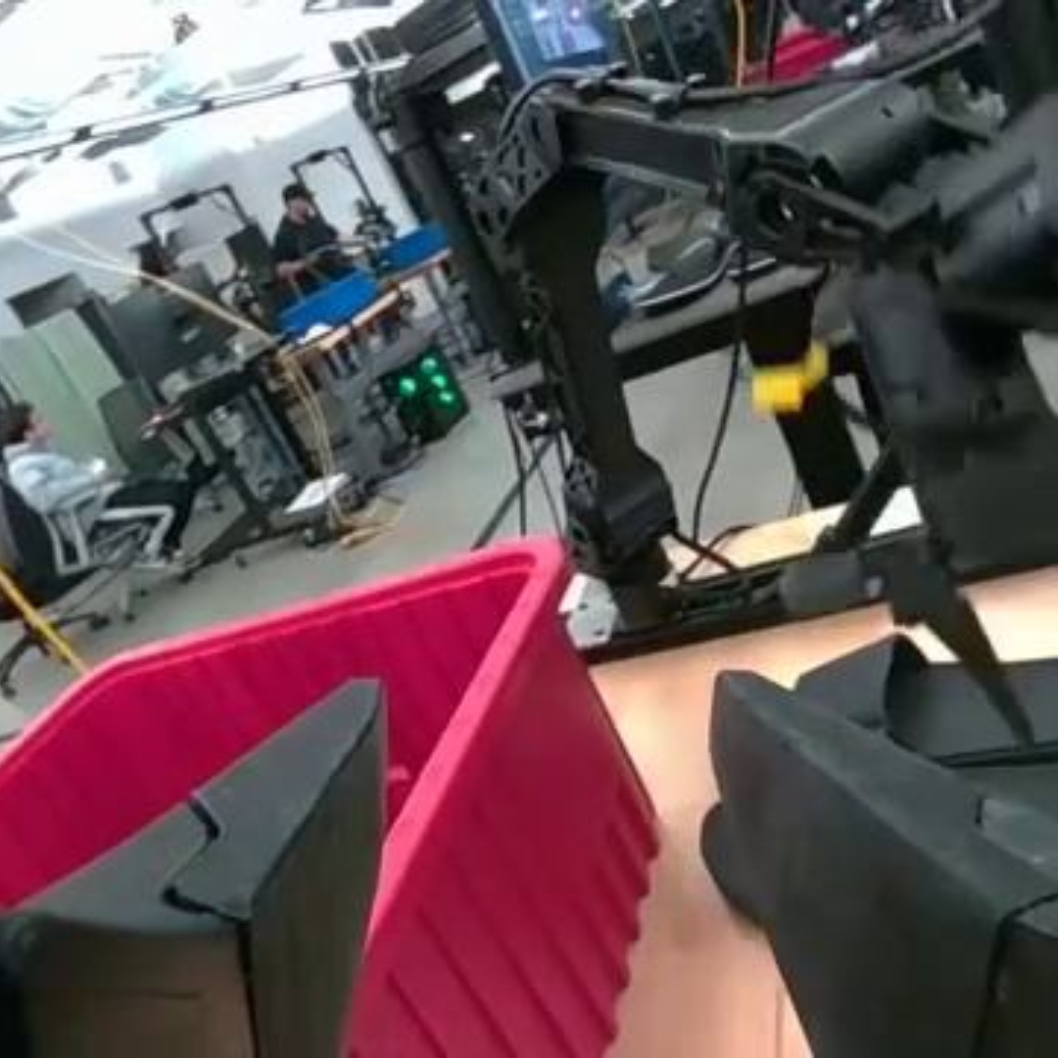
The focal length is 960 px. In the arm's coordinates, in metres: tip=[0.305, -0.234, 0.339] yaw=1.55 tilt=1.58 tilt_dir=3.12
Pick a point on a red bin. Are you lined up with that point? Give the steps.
Red bin: pixel (521, 818)
Where the gripper would land if it went straight down: below the image
Gap right in the image ≈ -0.069 m
Gap up in the image ≈ 0.291 m
Image right, in the arm's axes = (cos(yaw), sin(yaw)) = (cos(1.55), sin(1.55)) = (0.021, 1.000)
Image up, in the arm's axes = (-sin(yaw), cos(yaw)) = (-1.000, 0.021)
Move = gap right × image right + gap up × image up = -0.069 × (0.021, 1.000) + 0.291 × (-1.000, 0.021) = (-0.292, -0.063) m
New position = tip + move = (0.305, -0.234) + (-0.292, -0.063) = (0.013, -0.297) m
Distance to move = √((-0.292)² + (-0.063)²) = 0.299 m
Lined up (within 0.02 m)? 0.299 ≥ 0.02, so no
